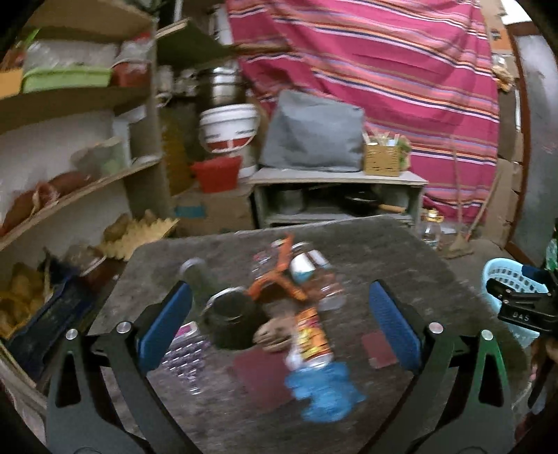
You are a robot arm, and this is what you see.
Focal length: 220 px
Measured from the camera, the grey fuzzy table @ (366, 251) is 435 millimetres away.
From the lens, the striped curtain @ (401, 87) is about 920 millimetres away.
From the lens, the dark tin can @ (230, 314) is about 231 millimetres away.
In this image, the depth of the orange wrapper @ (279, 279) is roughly 321 millimetres.
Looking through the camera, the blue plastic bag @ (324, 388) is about 126 millimetres away.
